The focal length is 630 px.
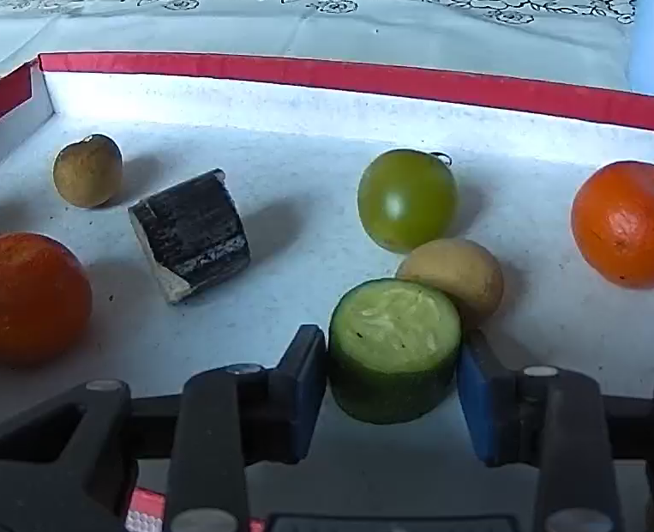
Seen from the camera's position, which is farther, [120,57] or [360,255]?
[120,57]

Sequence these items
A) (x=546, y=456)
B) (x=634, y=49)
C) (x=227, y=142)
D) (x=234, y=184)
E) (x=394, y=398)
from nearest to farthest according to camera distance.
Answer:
(x=546, y=456) → (x=394, y=398) → (x=234, y=184) → (x=227, y=142) → (x=634, y=49)

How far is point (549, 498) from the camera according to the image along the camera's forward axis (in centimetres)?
6.3

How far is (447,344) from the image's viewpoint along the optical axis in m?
0.134

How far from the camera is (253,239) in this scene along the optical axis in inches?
8.95

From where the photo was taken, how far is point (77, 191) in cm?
23.8

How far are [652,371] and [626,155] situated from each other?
0.349 ft

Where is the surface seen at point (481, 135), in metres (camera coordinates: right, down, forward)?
(0.063, -0.053, 0.254)

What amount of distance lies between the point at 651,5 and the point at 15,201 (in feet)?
1.060

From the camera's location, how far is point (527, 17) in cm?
38.9

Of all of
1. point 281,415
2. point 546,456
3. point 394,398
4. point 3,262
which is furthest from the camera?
point 3,262

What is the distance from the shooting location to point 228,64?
27.5 centimetres

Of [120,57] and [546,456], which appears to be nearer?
[546,456]

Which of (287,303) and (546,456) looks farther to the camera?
(287,303)

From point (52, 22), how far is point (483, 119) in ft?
1.167

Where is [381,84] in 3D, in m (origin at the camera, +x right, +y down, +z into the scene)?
(0.022, -0.075, 0.258)

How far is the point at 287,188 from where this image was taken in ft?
0.818

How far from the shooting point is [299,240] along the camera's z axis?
22.5 centimetres

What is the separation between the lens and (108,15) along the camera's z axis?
43.8 cm

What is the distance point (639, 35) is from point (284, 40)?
20.9cm

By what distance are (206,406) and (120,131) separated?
0.776ft

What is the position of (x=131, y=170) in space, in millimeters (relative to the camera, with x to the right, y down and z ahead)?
(-86, -40, 269)

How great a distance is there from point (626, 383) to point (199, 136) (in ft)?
0.674
